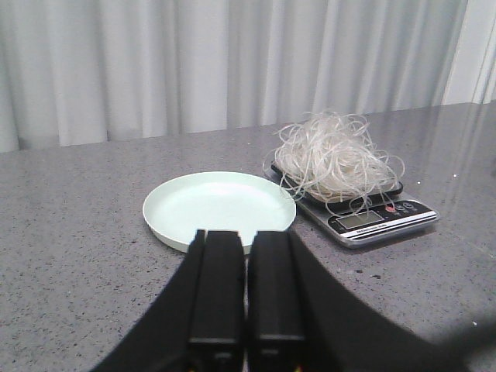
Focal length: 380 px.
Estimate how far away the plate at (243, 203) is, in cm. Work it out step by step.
Physical size ≈ 18.1 cm
Edge pixels: (142, 209), (294, 214)
Apparent size = √((294 - 142)² + (214 - 209)²) = 152 px
Depth = focal length × physical size / apparent size = 380 × 18.1 / 152 = 45.3 cm
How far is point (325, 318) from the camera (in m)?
0.072
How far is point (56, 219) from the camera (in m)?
0.456
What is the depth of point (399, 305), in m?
0.347
